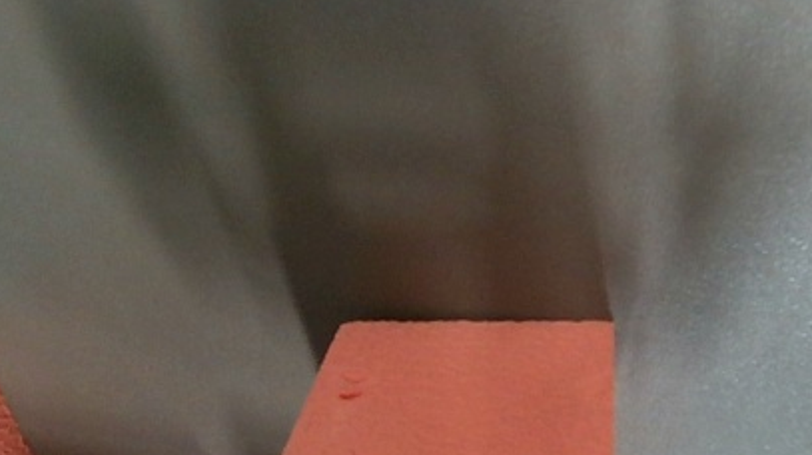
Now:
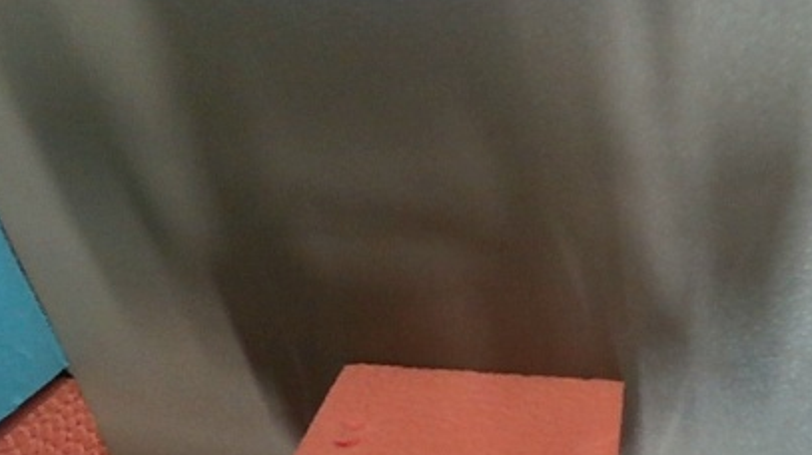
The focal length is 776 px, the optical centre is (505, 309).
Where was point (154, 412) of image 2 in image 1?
[45, 364]
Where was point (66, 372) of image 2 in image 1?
out of view
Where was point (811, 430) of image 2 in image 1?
[626, 393]
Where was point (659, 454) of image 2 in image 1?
hidden
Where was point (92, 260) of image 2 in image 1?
out of view
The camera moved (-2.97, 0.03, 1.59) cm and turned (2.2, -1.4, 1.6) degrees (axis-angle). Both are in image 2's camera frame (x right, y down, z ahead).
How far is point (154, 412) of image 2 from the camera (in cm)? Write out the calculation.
Match in image 1: (45, 364)
Lens distortion: small
With the camera's turn undone = (45, 364) rotated by (-2.2, 1.4, -1.6) degrees = (71, 406)
Shift in x = 71 - 154 = -83 px
Pixels from centre = 71 - 505 = -434 px
Depth = (focal length * move right - pixels from centre * move ahead) / shift = (776 * (-2.97) - (-434) * 1.59) / (-83) = (-2304.72 - (-690.06)) / (-83) = -1614.66 / (-83) = 19.5 cm
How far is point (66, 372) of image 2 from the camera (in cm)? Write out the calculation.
Match in image 1: out of view, so can't triangulate
Depth by eye: about 18.8 cm
